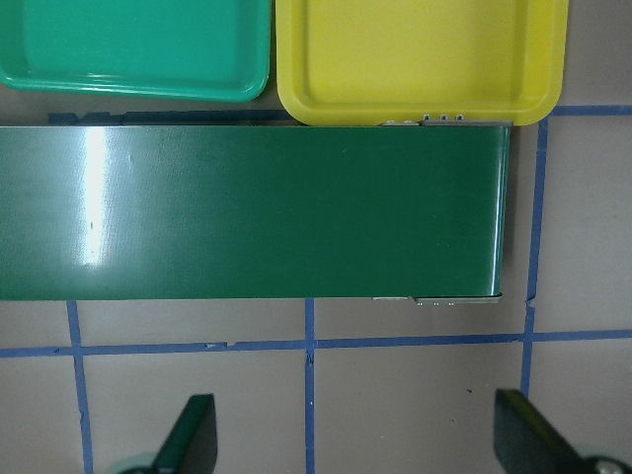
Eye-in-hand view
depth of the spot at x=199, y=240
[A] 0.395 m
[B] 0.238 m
[A]

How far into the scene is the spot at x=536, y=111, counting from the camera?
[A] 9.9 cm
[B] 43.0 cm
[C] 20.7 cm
[B]

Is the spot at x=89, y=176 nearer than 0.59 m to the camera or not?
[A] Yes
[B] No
[A]

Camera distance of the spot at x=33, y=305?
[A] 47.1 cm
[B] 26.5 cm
[A]

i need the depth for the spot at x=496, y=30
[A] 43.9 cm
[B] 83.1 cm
[A]

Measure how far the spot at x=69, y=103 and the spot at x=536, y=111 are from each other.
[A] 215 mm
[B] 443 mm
[B]

